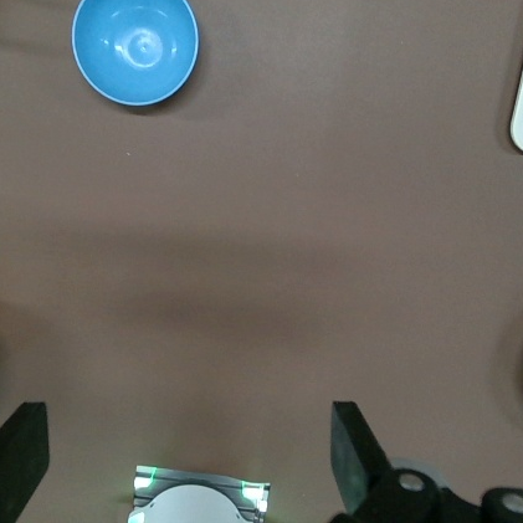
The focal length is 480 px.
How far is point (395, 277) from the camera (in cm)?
61.3
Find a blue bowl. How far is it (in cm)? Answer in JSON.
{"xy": [133, 31], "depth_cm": 54.3}
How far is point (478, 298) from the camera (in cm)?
61.7
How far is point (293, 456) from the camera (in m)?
0.67
